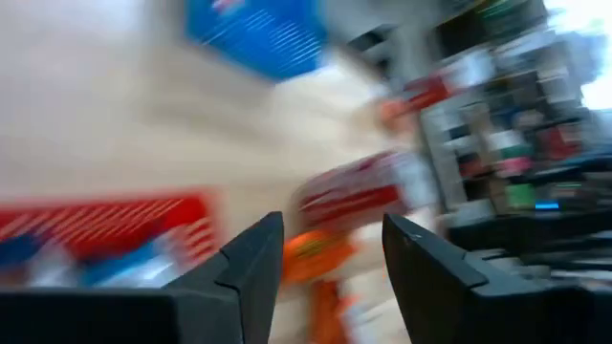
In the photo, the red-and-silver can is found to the right of the gripper.
